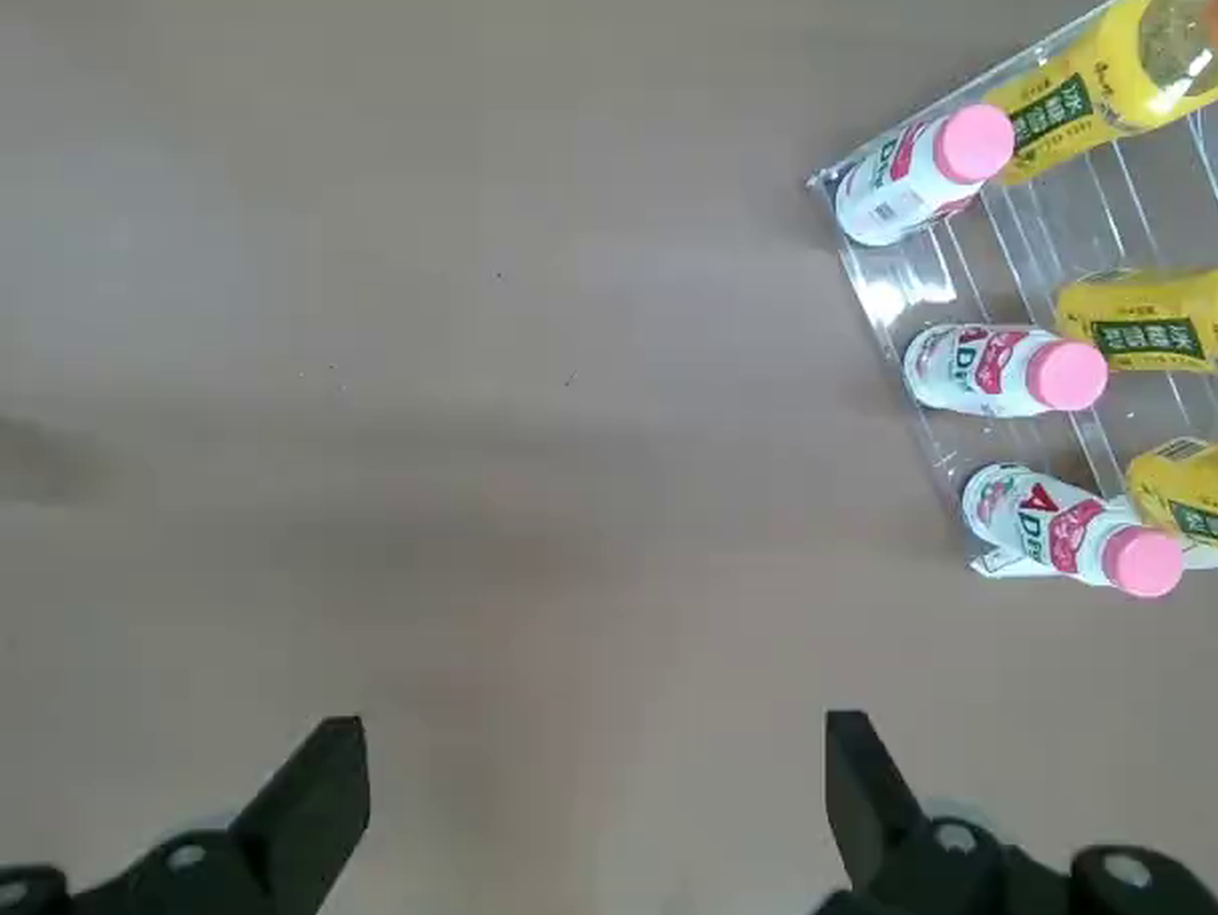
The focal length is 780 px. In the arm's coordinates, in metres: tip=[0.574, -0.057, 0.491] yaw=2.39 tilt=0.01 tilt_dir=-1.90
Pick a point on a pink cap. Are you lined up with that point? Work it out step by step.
Pink cap: at (975, 139)
Going straight down, the gripper lands at: (640, 449)
Error right in the image ≈ 0.185 m
Error up in the image ≈ 0.190 m
Image right, in the arm's axes = (cos(yaw), sin(yaw)) = (cos(2.39), sin(2.39)) = (-0.731, 0.683)
Image up, in the arm's axes = (-sin(yaw), cos(yaw)) = (-0.683, -0.731)
Move = error right × image right + error up × image up = 0.185 × (-0.731, 0.683) + 0.190 × (-0.683, -0.731) = (-0.265, -0.013) m
Goal = tip + move = (0.574, -0.057) + (-0.265, -0.013) = (0.309, -0.070) m
Length of the move = √((-0.265)² + (-0.013)²) = 0.265 m
Lined up (within 0.02 m)? 0.265 ≥ 0.02, so no
